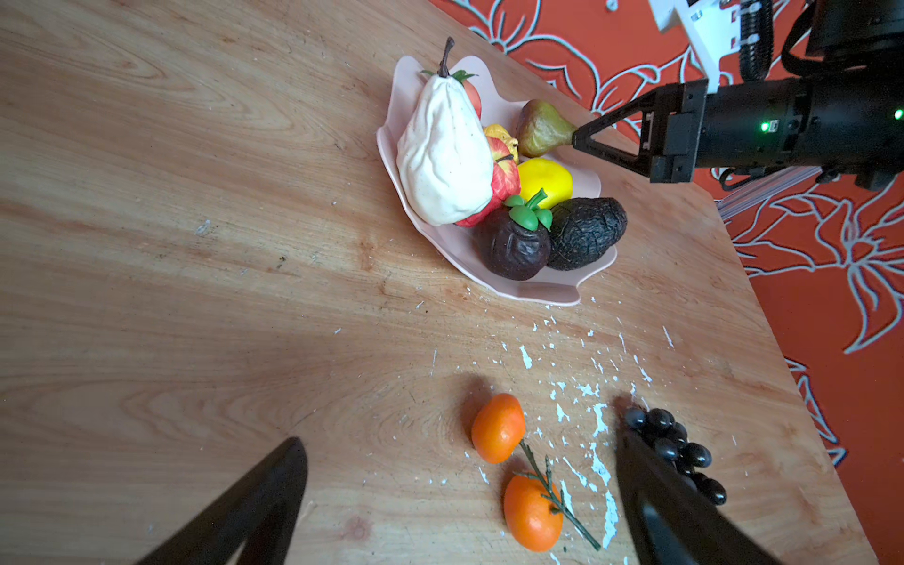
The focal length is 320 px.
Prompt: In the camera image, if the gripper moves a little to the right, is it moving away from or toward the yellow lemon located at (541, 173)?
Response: toward

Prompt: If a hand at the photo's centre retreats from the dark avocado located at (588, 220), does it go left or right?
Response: left

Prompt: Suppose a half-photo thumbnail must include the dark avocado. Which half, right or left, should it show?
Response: right

